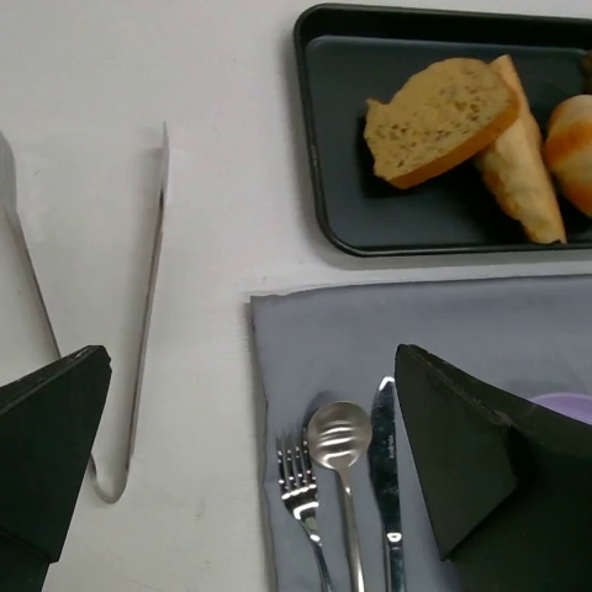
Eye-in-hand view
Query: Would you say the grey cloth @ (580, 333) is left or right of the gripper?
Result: Right
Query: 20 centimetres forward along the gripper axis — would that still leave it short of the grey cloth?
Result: No
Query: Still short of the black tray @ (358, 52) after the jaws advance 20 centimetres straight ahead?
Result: Yes
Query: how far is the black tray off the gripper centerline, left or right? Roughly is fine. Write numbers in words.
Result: Nine centimetres right
